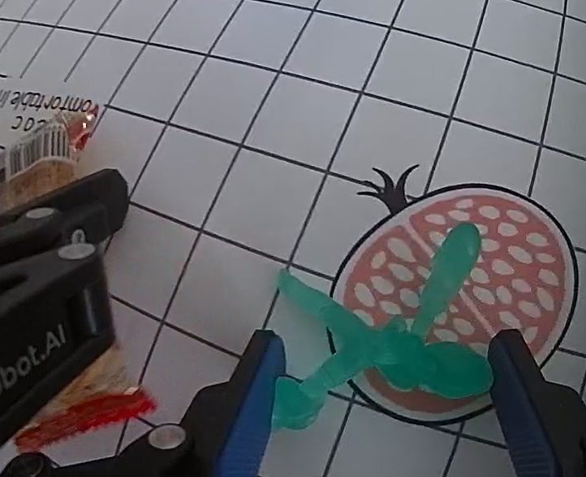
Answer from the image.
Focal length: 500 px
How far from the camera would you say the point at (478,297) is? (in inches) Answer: 5 inches
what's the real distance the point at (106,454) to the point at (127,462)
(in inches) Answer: 3 inches
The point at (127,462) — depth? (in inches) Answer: 3 inches
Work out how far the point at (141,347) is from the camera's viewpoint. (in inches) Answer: 6 inches
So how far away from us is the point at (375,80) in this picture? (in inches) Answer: 6 inches
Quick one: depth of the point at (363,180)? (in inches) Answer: 6 inches
